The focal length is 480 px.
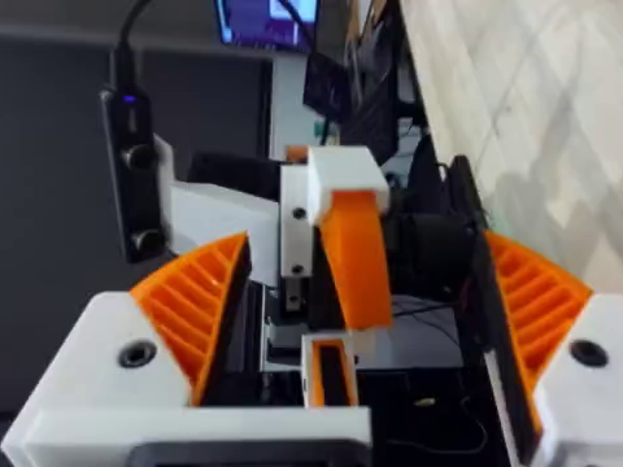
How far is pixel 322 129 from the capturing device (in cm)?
233.2

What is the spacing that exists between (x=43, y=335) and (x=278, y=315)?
6.684 ft

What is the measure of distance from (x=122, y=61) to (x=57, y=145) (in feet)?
7.130

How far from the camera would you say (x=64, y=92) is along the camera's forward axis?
2308 millimetres

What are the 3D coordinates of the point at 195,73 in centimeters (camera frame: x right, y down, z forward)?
(-58.9, -82.1, 247.0)

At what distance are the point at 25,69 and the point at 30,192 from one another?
607mm

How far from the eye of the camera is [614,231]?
0.887 feet

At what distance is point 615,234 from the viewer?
26.9 cm

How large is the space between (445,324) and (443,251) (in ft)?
6.152

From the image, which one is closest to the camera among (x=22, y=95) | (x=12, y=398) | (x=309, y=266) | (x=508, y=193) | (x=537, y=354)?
(x=537, y=354)

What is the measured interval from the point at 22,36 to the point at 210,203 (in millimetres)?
2547

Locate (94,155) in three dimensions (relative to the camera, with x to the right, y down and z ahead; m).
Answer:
(-0.991, -0.362, 2.261)

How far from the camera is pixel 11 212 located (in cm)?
213.7

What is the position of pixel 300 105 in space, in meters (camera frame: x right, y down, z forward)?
(-0.055, -0.674, 2.502)

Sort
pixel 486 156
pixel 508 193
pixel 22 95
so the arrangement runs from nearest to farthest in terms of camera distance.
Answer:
1. pixel 508 193
2. pixel 486 156
3. pixel 22 95

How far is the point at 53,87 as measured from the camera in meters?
2.305

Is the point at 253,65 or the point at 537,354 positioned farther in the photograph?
the point at 253,65

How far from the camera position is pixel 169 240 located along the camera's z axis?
1.186 ft

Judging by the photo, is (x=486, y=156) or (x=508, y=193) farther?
(x=486, y=156)

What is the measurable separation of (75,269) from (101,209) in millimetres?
282

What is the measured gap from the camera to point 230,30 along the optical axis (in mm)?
1754

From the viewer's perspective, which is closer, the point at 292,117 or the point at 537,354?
the point at 537,354

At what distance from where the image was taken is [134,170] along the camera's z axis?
339 mm
